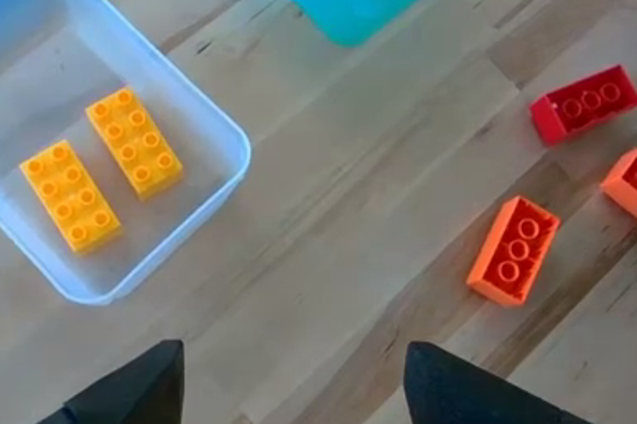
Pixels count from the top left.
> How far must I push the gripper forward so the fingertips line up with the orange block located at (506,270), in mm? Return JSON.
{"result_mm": 227}
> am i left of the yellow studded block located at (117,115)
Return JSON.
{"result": false}
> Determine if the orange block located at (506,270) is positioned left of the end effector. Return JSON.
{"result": false}
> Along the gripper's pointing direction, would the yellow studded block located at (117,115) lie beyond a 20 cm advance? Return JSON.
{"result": true}
